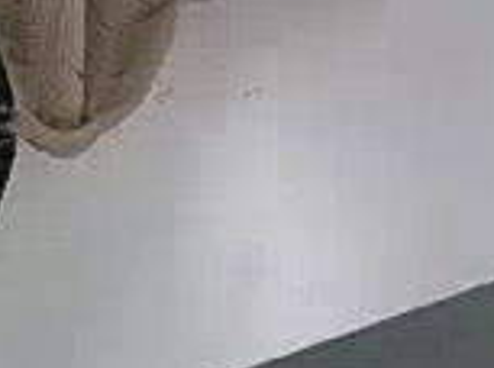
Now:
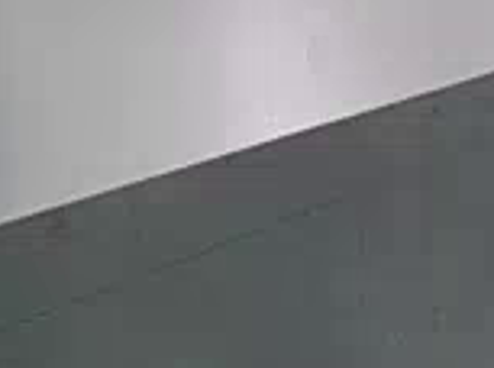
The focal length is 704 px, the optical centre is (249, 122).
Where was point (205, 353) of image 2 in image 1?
out of view
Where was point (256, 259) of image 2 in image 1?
out of view
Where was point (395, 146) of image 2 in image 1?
[392, 329]
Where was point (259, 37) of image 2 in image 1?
[97, 294]
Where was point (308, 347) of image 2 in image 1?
out of view
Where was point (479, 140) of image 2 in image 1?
[486, 321]
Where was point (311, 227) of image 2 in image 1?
out of view
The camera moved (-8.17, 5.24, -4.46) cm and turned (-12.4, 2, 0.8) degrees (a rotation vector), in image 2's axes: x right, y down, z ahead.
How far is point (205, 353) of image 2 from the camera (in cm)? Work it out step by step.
Same point in image 1: out of view, so can't triangulate
Depth ≈ 140.3 cm
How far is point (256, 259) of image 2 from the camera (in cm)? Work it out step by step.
Same point in image 1: out of view, so can't triangulate
Depth ≈ 144.3 cm
